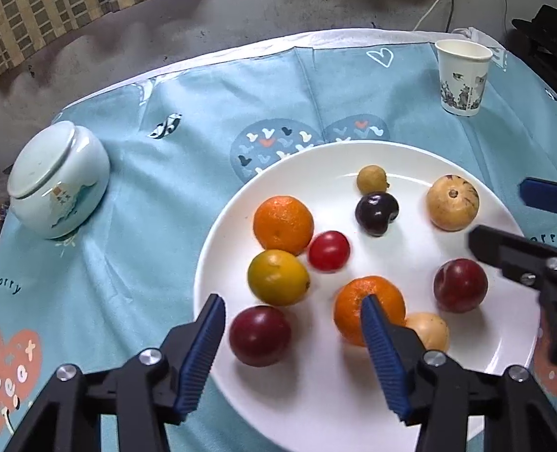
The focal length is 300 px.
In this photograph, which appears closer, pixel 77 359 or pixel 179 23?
pixel 77 359

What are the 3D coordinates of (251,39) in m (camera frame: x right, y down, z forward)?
(-0.091, -0.592, 0.821)

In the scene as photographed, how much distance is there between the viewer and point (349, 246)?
231 mm

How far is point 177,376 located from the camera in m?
0.072

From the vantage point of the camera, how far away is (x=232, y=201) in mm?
233

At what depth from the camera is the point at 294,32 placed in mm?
818

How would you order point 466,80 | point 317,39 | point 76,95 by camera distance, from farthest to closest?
1. point 76,95
2. point 317,39
3. point 466,80

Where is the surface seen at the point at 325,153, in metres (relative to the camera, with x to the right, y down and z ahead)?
(0.041, -0.064, 0.256)

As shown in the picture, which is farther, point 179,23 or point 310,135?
point 179,23

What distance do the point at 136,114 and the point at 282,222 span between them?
1.017 ft

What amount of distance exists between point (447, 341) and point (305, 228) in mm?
124

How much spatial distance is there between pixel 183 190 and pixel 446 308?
251mm

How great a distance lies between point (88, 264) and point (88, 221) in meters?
0.060

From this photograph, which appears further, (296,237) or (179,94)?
(179,94)

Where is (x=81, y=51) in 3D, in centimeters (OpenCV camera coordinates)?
(-64.9, -56.2, 69.9)

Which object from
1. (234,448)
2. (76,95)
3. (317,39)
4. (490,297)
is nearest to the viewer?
(234,448)

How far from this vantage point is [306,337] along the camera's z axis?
0.196 m

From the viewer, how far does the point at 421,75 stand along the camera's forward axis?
338 millimetres

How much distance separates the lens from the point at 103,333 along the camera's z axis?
0.704ft

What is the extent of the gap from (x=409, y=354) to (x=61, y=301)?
30.2 cm

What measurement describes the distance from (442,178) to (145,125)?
1.164ft

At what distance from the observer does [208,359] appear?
0.307ft

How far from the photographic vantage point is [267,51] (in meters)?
0.406
